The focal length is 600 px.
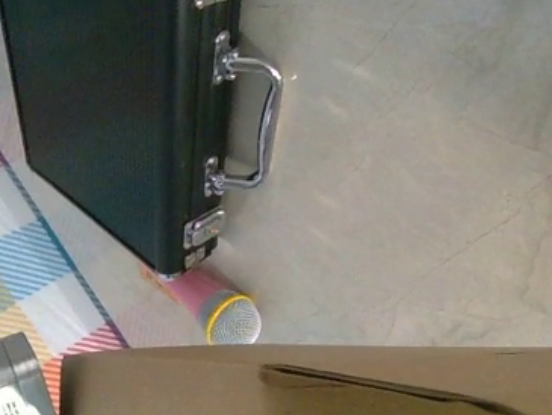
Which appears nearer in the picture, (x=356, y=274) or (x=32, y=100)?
(x=356, y=274)

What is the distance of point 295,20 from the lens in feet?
1.201

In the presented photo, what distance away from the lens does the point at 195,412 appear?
0.126m

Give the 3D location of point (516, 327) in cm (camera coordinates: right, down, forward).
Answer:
(14.4, 7.2, 35.3)

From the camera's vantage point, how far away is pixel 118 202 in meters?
0.475

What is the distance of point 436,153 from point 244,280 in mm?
242

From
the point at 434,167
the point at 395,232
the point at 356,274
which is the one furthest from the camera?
the point at 356,274

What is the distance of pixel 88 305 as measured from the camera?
0.832 m

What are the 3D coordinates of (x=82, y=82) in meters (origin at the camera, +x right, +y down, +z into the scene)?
(-0.139, -0.089, 0.431)

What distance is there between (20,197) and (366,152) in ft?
2.028

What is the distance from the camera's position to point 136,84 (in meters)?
0.389

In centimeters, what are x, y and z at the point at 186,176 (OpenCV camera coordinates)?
(-6.3, -2.2, 42.3)

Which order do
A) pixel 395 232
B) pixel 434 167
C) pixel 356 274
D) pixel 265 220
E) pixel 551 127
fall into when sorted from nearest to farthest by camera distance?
pixel 551 127
pixel 434 167
pixel 395 232
pixel 356 274
pixel 265 220

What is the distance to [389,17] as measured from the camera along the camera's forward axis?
1.064ft

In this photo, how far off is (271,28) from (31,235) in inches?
22.62

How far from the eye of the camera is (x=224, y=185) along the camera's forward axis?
0.443 m

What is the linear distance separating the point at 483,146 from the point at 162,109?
0.196 meters

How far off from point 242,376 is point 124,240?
1.334 ft

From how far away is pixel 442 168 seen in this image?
0.342 m

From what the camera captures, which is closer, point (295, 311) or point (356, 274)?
point (356, 274)

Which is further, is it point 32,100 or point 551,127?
point 32,100

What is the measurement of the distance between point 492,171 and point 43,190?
1.923 ft

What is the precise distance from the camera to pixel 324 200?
1.367ft
